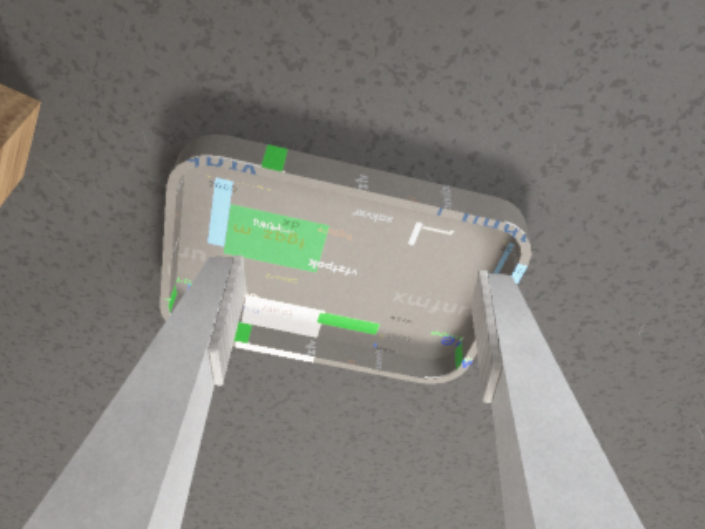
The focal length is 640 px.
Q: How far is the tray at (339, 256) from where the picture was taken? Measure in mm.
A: ~271 millimetres
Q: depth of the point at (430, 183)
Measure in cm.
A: ~24.5 centimetres
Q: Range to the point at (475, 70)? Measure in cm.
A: ~21.2 centimetres
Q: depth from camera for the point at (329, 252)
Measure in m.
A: ~0.271 metres
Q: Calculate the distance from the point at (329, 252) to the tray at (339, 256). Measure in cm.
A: ~0.4 centimetres
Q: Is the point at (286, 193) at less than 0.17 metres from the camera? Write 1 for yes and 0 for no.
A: 0
